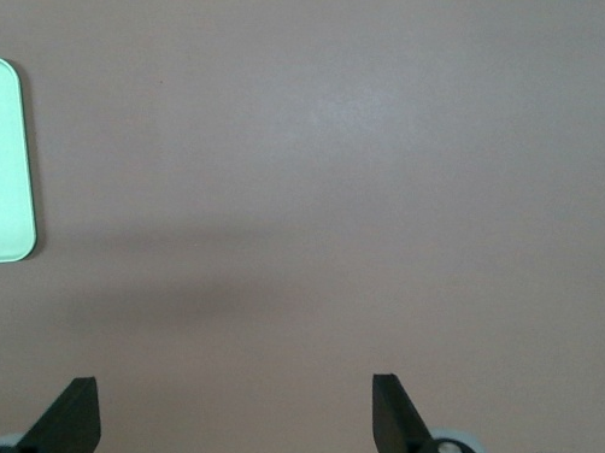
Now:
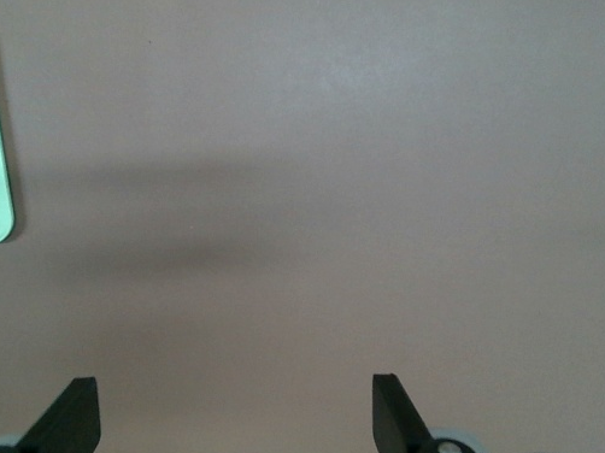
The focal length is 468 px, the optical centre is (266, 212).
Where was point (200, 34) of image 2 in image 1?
[204, 75]
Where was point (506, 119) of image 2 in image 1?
[472, 146]
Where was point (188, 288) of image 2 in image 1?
[191, 301]
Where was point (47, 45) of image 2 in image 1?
[72, 85]
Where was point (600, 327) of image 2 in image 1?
[571, 335]
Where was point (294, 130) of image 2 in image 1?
[286, 157]
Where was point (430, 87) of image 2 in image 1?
[404, 119]
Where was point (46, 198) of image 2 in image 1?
[65, 218]
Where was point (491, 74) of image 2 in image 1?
[456, 107]
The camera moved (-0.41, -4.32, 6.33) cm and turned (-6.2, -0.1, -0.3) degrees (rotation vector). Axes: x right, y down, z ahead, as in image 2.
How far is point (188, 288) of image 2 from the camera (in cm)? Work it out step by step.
In image 1: (191, 301)
Lens distortion: small
Corrected for the turn = (191, 301) rotated by (6.2, 0.1, 0.3) degrees = (193, 249)
Disparity in y = 249 - 288 = -39 px
Pixels from centre = 249 - 212 = 37 px
Depth = (focal length × move down - pixels from centre × move ahead) / disparity = (468 × (-4.32) - 37 × 6.33) / (-39) = (-2021.76 - 234.21) / (-39) = -2255.97 / (-39) = 57.8 cm
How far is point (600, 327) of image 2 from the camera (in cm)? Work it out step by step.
In image 1: (571, 335)
Lens distortion: small
Corrected for the turn = (571, 335) rotated by (6.2, 0.1, 0.3) degrees = (565, 284)
Disparity in y = 284 - 327 = -43 px
Pixels from centre = 284 - 212 = 72 px
Depth = (focal length × move down - pixels from centre × move ahead) / disparity = (468 × (-4.32) - 72 × 6.33) / (-43) = (-2021.76 - 455.76) / (-43) = -2477.52 / (-43) = 57.6 cm
